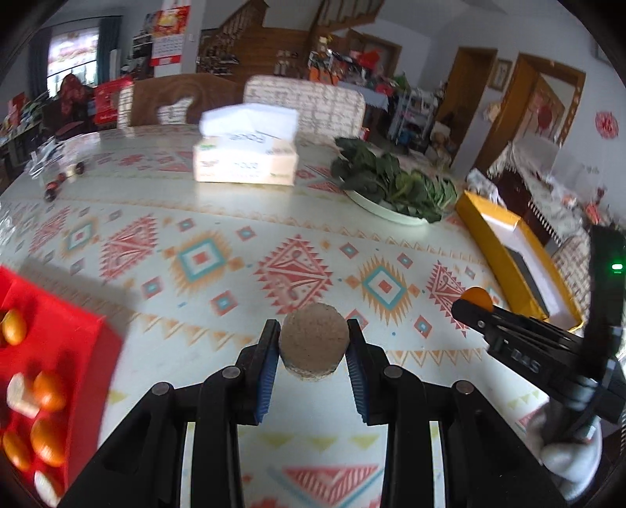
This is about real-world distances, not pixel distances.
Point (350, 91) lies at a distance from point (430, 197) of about 59.8 centimetres.
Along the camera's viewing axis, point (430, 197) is 32.0 centimetres out.
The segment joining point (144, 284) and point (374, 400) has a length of 20.8 centimetres.
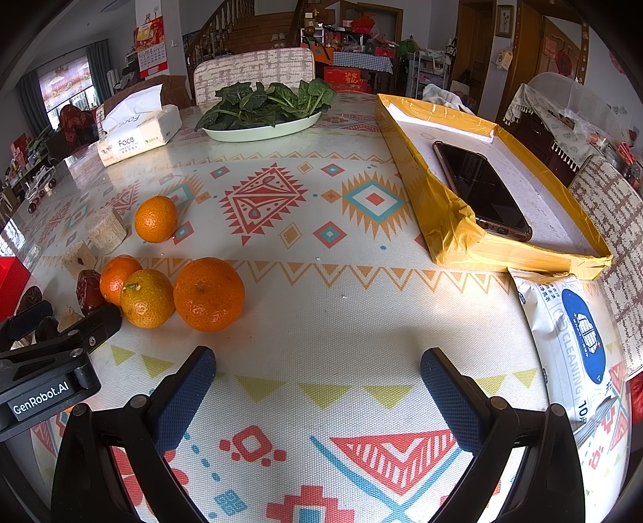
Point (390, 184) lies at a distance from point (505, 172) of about 20.7 centimetres.
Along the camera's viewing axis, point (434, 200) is 13.9 centimetres out.
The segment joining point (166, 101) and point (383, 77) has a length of 258.3 centimetres.
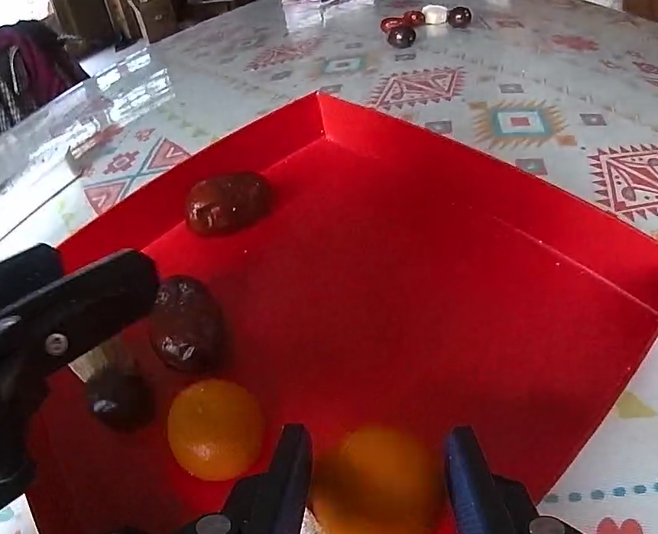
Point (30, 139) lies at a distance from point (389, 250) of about 50.7 centimetres.
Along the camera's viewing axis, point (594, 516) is 11.8 centimetres out.
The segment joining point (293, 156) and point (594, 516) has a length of 25.2 centimetres.
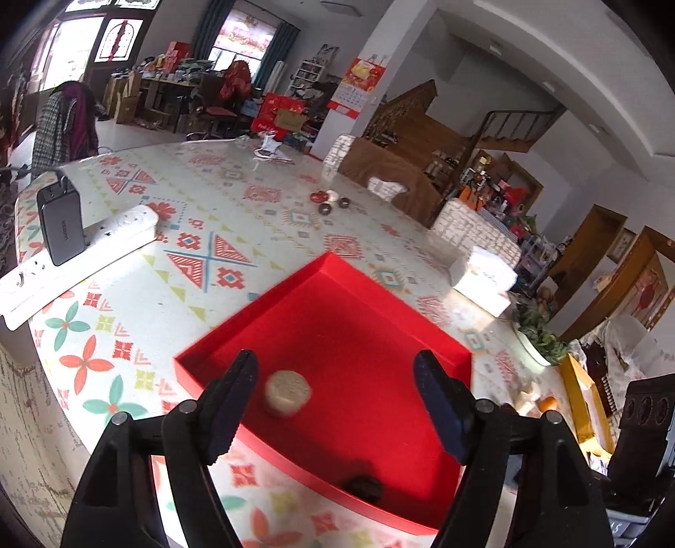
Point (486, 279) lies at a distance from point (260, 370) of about 48.3 centimetres.
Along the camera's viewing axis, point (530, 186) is 356.7 centimetres out.
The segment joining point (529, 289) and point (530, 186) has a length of 203.0 centimetres.
